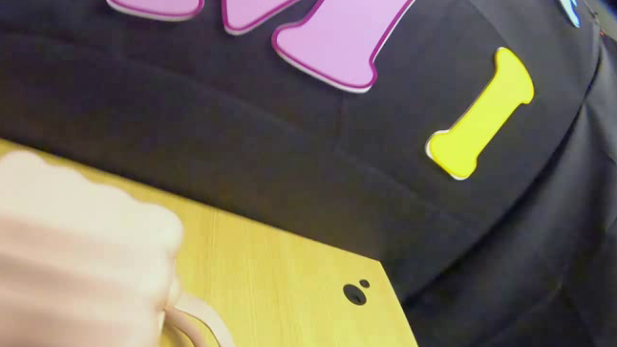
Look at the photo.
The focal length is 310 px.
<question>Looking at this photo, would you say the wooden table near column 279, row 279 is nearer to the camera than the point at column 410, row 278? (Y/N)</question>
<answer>Y.</answer>
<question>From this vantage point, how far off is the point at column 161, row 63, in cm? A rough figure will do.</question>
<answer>33 centimeters.</answer>
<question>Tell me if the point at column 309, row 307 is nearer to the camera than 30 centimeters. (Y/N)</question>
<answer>N.</answer>
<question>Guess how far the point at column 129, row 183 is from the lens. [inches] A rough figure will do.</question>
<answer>19 inches.</answer>
